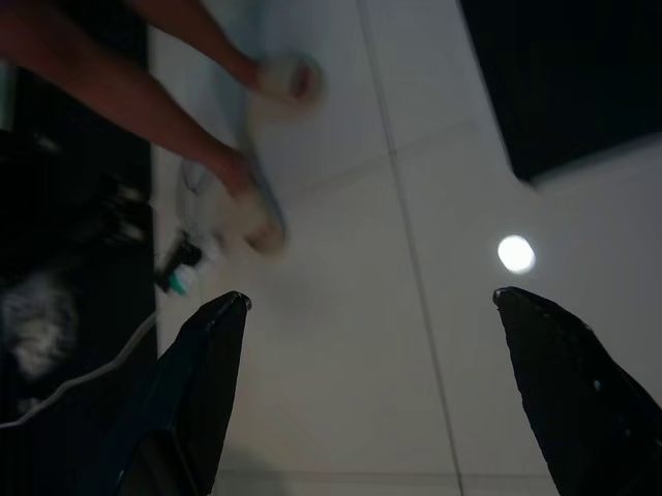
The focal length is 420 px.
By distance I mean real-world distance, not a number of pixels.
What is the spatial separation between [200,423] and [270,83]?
91.6 centimetres

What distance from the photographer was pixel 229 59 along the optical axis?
0.859m

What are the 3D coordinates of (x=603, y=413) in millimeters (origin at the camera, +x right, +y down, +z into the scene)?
(44, 28, 70)

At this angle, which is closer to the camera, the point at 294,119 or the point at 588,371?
the point at 588,371

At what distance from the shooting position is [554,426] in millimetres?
85

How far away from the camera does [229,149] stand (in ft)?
2.738

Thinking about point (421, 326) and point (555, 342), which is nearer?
point (555, 342)

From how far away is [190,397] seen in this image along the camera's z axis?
0.237 feet

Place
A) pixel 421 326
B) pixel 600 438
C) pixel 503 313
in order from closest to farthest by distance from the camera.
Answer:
pixel 600 438
pixel 503 313
pixel 421 326

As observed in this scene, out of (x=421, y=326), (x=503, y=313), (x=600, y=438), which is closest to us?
(x=600, y=438)

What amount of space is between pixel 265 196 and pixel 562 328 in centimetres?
82.2

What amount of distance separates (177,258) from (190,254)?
0.105 feet

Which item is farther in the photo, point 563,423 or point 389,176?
point 389,176

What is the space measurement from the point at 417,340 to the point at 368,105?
45.1 centimetres

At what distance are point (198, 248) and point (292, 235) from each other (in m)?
0.216

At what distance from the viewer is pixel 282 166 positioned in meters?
0.886

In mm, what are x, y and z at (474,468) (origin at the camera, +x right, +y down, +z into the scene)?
(200, 320, 607)

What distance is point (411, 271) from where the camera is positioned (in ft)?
2.386

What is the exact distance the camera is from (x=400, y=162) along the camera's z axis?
2.523ft

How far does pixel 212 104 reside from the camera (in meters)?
1.026

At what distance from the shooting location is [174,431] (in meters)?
0.067

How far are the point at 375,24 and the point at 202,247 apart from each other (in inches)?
22.94

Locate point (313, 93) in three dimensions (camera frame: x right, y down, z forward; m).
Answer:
(-0.045, -0.319, 0.876)
